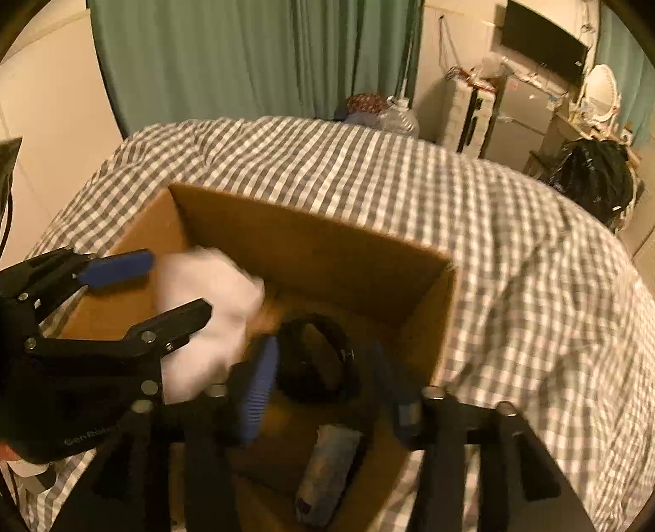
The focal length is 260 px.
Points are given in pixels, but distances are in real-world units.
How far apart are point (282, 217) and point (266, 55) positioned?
5.271 ft

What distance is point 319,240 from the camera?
162 millimetres

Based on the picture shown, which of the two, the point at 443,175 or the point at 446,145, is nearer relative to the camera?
the point at 443,175

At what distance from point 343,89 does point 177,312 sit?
2152 mm

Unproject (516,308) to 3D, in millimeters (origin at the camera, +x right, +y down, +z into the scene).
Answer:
(170, 36, 186)

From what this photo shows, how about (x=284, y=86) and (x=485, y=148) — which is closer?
(x=485, y=148)

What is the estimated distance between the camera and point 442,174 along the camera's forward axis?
0.30 metres

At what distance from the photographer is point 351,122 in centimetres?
149.8

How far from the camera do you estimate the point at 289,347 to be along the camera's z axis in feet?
0.60

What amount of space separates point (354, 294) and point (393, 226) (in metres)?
0.10

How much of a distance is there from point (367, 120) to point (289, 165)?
4.793 ft

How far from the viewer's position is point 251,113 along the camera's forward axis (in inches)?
48.27

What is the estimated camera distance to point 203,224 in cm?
19.6

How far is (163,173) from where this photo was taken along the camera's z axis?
25.9cm

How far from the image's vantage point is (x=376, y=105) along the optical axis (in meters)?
1.64

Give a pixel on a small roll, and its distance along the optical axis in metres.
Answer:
(326,473), 0.118 metres

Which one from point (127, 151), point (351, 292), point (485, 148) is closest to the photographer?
point (351, 292)

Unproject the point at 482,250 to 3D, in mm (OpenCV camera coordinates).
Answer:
(162, -17, 237)
